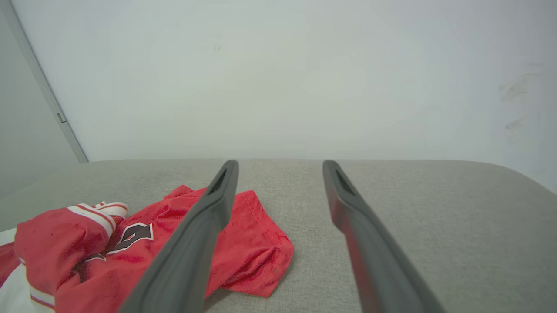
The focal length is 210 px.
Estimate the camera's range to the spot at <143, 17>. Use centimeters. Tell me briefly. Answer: Relative to the camera, the spot at <143, 17> sits at a depth of 56.7 centimeters.
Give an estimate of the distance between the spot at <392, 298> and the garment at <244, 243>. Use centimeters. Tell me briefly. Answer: Taking depth into account, the spot at <392, 298> and the garment at <244, 243> are 21.2 centimeters apart.
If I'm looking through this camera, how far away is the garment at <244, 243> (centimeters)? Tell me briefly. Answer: The distance from the camera to the garment at <244, 243> is 24.3 centimeters.
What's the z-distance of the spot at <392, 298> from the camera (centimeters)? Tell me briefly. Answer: The z-distance from the camera to the spot at <392, 298> is 5.3 centimeters.
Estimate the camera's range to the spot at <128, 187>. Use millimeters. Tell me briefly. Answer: From the viewpoint of this photo, the spot at <128, 187> is 411 millimeters away.
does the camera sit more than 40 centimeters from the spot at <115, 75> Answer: yes
